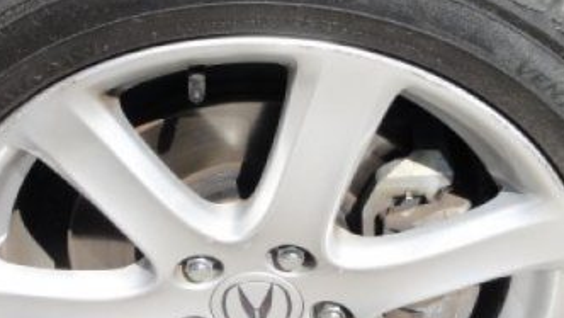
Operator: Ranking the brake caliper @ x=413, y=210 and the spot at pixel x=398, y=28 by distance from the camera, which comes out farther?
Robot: the brake caliper @ x=413, y=210
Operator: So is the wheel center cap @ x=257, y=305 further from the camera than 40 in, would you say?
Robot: yes
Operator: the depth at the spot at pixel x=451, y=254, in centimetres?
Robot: 135.5 cm
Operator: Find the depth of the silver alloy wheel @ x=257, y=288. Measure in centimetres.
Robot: 137.4 cm
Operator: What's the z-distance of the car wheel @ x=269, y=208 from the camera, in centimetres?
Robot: 133.0 cm
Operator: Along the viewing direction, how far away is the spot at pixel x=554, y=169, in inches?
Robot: 50.9 in
